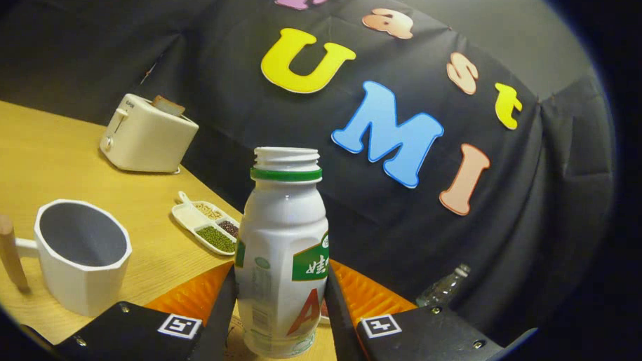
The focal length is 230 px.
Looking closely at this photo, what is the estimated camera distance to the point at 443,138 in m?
0.764

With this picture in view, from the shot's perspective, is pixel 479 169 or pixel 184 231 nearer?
pixel 184 231

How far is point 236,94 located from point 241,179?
0.402 meters

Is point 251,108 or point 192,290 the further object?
point 251,108

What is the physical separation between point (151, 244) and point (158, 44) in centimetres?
113.3

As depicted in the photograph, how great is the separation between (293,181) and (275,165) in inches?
0.48

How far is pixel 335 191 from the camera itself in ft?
2.633

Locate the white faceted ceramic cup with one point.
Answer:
[82,256]

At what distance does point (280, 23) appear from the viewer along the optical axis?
0.827m

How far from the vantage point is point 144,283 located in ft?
0.661

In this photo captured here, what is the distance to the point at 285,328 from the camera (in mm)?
109

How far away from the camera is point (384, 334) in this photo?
6.3cm

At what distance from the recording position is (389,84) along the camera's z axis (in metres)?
0.781

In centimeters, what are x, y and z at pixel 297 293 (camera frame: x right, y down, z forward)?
(-1.0, 6.8, 10.7)

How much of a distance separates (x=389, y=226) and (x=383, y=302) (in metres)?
0.736

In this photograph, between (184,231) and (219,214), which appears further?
(219,214)

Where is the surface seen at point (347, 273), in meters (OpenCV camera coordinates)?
(0.018, 0.064, 0.128)

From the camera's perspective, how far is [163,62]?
83.3 cm

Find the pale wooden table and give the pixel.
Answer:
(5,151)
